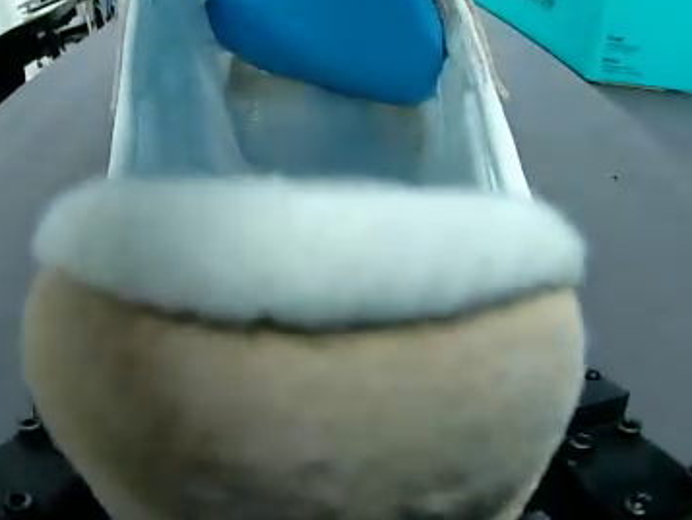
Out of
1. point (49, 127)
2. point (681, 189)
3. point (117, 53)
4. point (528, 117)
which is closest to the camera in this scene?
point (681, 189)

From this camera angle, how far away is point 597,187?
0.664 feet

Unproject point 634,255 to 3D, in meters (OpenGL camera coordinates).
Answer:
(0.143, -0.003, -0.166)

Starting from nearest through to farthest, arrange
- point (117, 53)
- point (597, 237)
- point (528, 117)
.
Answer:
point (597, 237)
point (528, 117)
point (117, 53)

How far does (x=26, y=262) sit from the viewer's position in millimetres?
171

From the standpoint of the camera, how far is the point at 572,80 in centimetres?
30.9

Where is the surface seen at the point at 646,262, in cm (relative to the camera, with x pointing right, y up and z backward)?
(14.8, -0.7, -16.2)

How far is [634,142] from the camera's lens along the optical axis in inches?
9.30

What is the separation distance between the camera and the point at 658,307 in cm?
14.4

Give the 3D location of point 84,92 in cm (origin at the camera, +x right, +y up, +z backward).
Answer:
(-27.3, 16.6, -33.2)

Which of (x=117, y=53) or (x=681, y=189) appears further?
(x=117, y=53)

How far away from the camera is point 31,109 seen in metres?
0.320

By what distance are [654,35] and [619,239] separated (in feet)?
0.894

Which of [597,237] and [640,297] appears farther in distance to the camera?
[597,237]

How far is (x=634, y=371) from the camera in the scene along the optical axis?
4.96 inches

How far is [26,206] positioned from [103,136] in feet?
0.282

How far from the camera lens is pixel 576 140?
0.777ft

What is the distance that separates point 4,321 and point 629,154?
1.256 ft

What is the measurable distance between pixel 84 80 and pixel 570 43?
529mm

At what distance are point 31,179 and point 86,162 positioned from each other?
0.048m

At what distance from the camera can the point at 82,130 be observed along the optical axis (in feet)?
0.881

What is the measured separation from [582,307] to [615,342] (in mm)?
21

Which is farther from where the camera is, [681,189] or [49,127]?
[49,127]
